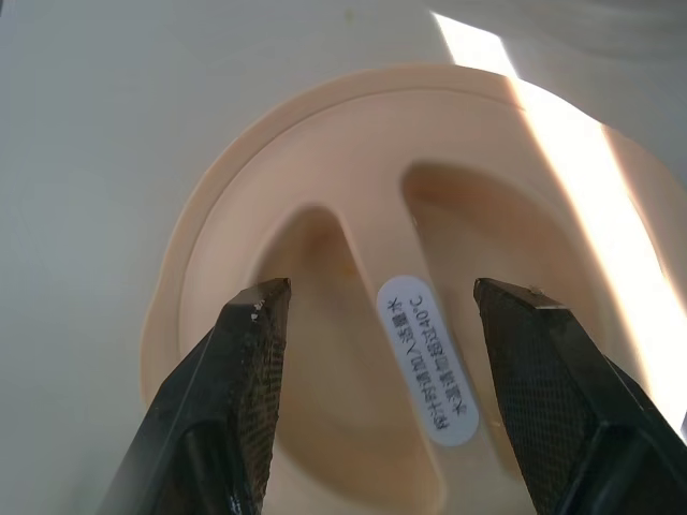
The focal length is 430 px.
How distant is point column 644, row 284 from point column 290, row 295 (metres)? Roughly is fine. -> 0.08 metres
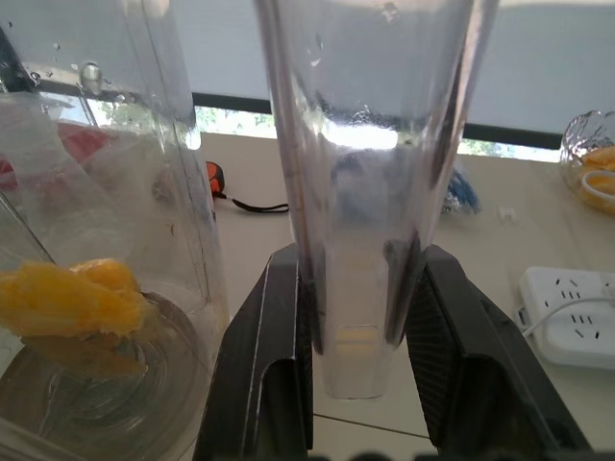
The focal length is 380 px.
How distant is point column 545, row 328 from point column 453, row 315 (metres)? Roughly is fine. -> 0.31 metres
